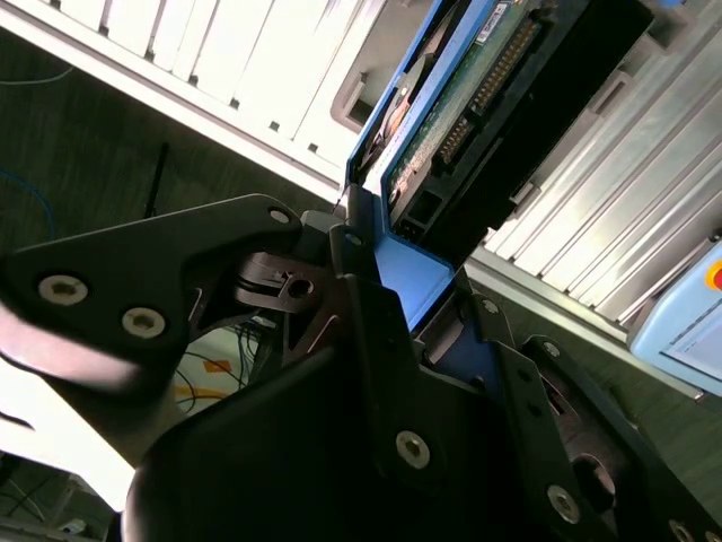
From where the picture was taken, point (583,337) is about 53.1 cm away.
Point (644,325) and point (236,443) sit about 52.0 cm from each other.
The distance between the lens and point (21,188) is 135.8 cm.
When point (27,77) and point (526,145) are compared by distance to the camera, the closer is point (526,145).
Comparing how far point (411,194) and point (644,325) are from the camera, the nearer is point (411,194).
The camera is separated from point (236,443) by 6.1 cm.
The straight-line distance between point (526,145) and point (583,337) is 49.0 cm.
